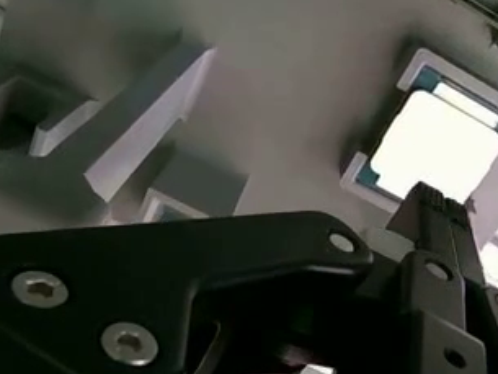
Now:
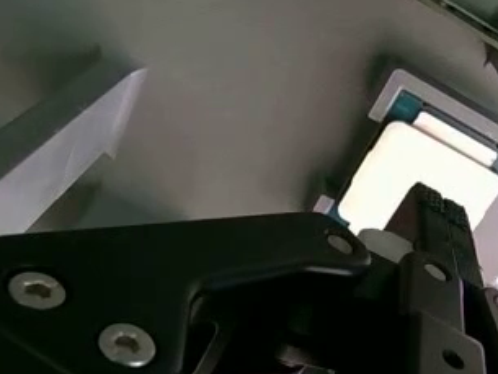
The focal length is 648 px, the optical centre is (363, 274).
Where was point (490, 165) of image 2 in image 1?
[494, 127]
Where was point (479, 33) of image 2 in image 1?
[486, 18]
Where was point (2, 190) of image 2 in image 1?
[135, 131]
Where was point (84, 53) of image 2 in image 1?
[170, 34]
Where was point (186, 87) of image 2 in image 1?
[249, 63]
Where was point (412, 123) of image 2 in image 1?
[432, 92]
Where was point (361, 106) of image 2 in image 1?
[391, 79]
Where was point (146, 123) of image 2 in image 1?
[214, 93]
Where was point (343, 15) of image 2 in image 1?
[377, 5]
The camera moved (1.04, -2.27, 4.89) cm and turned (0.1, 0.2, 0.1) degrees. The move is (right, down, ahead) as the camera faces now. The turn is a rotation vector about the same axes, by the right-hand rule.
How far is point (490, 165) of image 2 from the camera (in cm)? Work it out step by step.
Same point in image 1: (494, 127)
Lens distortion: small
Corrected for the turn = (494, 127) rotated by (-0.1, -0.2, -0.1) degrees = (491, 128)
Shift in y = 128 − 165 = -37 px
Pixels from centre = 128 − 274 = -146 px
Depth = (focal length × move down − pixels from centre × move ahead) / shift = (648 × (-2.27) − (-146) × 4.89) / (-37) = (-1470.96 − (-713.94)) / (-37) = -757.02 / (-37) = 20.5 cm
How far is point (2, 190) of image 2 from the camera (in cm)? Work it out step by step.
Same point in image 1: (135, 131)
Lens distortion: small
Corrected for the turn = (135, 131) rotated by (-0.1, -0.2, -0.1) degrees = (132, 132)
Shift in x = 132 − 2 = 130 px
Pixels from centre = 132 − 363 = -231 px
Depth = (focal length × move right − pixels from centre × move ahead) / shift = (648 × 1.04 − (-231) × 4.89) / 130 = (673.92 − (-1129.59)) / 130 = 1803.51 / 130 = 13.9 cm
